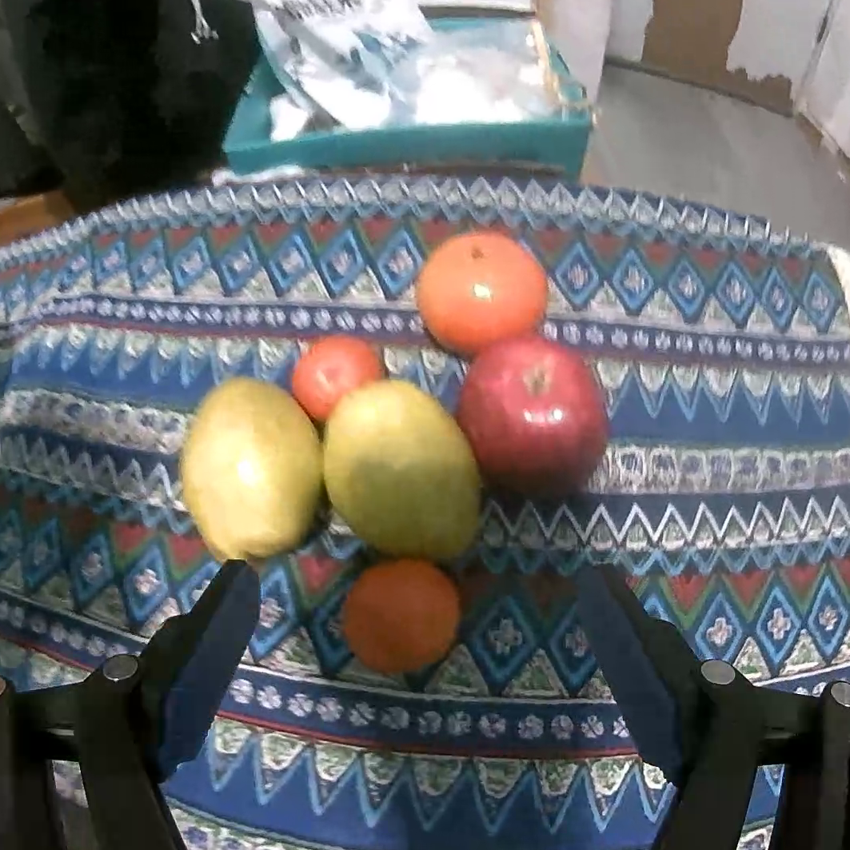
Input: Width of the dark red apple @ (529, 406) please. Round it.
Output: Just about 0.07m.
Input: Is the green-yellow fruit @ (401, 471) small enough across to fit a 0.1m opening?
Output: yes
Input: Need the farther of the teal bin @ (552, 143) and the dark red apple @ (529, 406) from the camera.
Output: The teal bin is farther.
Input: Between the green-yellow fruit @ (401, 471) and the orange @ (480, 287), which is further from where the shot was taken?
Output: the orange
